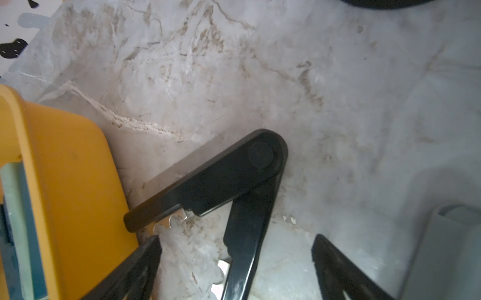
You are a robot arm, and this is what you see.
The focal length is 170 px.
Operator: Say whether the yellow storage box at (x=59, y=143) is less than 9 cm from the pincer tips.
Robot: No.
